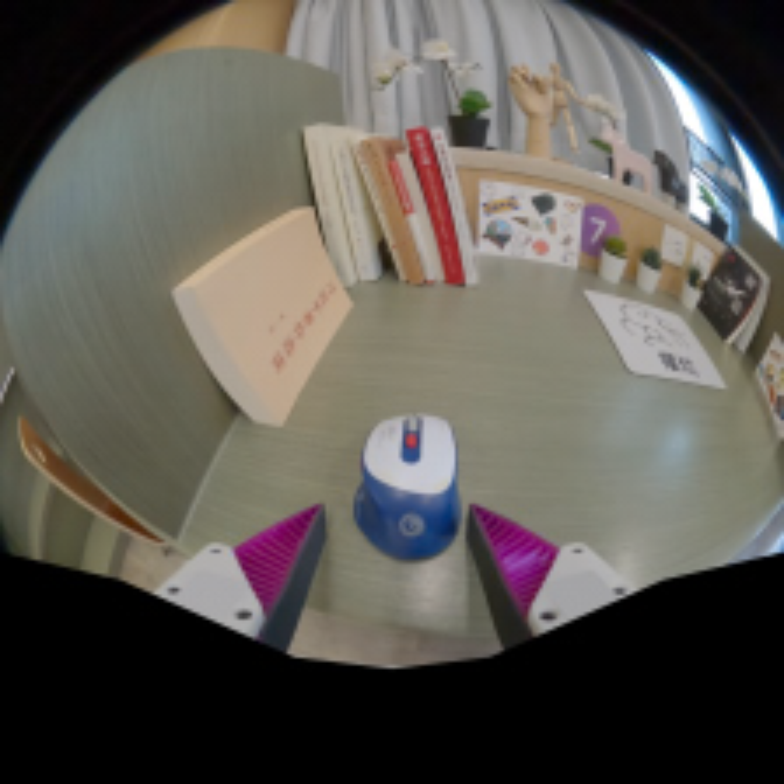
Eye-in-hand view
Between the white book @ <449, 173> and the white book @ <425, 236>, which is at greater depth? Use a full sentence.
Between the white book @ <449, 173> and the white book @ <425, 236>, the more distant from the lens is the white book @ <425, 236>.
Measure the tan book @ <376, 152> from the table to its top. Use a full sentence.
In this pose, the height of the tan book @ <376, 152> is 216 millimetres.
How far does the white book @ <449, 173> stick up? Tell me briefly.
The white book @ <449, 173> stands 227 millimetres high.
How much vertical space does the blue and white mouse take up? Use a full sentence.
In this pose, the height of the blue and white mouse is 42 millimetres.
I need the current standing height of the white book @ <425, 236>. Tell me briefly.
As it sits, the white book @ <425, 236> is 193 millimetres tall.
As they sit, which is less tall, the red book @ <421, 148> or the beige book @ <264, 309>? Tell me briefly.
The one that's less tall is the beige book.
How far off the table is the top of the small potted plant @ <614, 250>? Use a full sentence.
Measured up from the table, the highest point of the small potted plant @ <614, 250> is at 83 millimetres.
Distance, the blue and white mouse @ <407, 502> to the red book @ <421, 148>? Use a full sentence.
The distance from the blue and white mouse @ <407, 502> to the red book @ <421, 148> is 394 millimetres.
